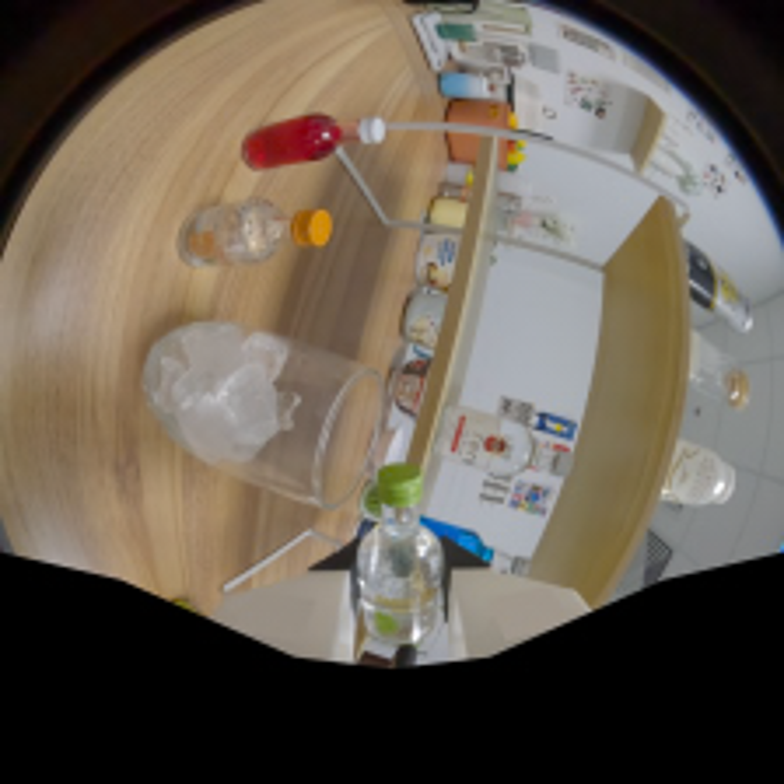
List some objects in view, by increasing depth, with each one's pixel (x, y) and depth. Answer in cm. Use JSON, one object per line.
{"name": "clear plastic container", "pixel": [299, 421], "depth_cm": 10.0}
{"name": "clear bottle with orange cap", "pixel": [250, 232], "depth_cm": 11.7}
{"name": "wooden shelf", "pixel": [453, 351], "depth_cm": 17.4}
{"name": "wooden shelf", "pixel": [631, 421], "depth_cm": 19.6}
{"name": "ceramic mug", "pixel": [435, 257], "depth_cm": 55.7}
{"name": "ceramic mug", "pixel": [425, 313], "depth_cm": 57.1}

